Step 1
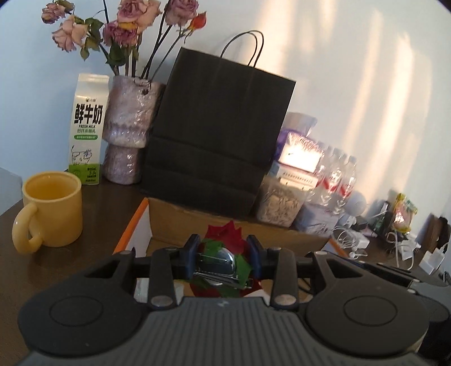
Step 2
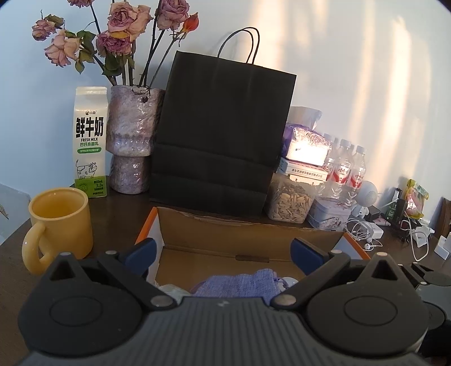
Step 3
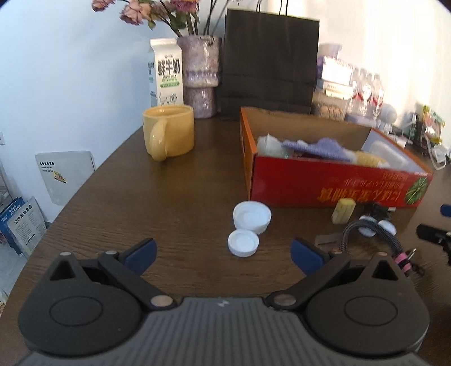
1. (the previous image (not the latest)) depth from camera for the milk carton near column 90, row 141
roughly 0.350 m
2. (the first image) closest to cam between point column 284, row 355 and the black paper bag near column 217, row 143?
point column 284, row 355
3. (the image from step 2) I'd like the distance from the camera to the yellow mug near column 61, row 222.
roughly 0.198 m
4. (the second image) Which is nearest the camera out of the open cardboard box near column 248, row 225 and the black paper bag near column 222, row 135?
the open cardboard box
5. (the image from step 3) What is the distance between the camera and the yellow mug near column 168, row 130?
roughly 0.336 m
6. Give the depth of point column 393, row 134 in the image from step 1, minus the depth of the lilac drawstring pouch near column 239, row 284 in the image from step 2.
0.320 m
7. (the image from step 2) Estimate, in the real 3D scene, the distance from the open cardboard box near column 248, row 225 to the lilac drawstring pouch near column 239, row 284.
roughly 0.097 m
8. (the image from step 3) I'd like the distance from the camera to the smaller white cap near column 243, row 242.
roughly 0.200 m
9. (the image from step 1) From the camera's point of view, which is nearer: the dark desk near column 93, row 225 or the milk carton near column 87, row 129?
the dark desk
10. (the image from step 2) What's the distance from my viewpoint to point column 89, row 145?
roughly 0.351 m
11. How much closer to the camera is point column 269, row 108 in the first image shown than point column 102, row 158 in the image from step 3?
0.378 m
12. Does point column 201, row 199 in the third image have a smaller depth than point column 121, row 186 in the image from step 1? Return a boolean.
true
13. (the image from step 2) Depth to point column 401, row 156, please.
roughly 0.570 m
